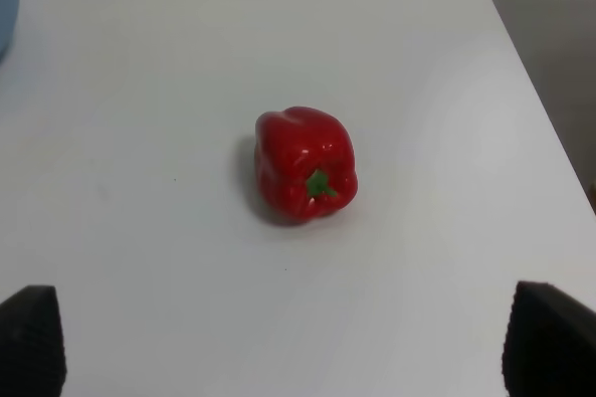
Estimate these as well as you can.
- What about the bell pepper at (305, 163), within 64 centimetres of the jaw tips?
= Yes.
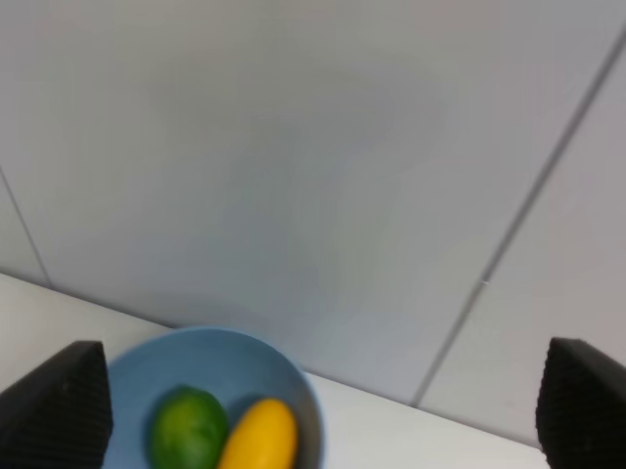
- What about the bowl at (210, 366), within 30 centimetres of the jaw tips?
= No.
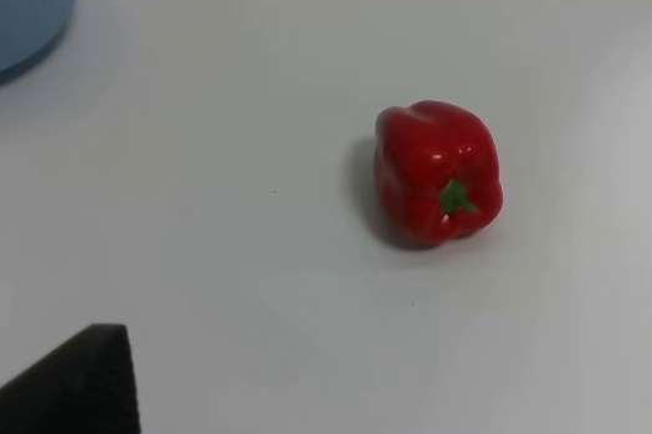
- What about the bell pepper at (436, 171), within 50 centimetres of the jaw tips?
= Yes.
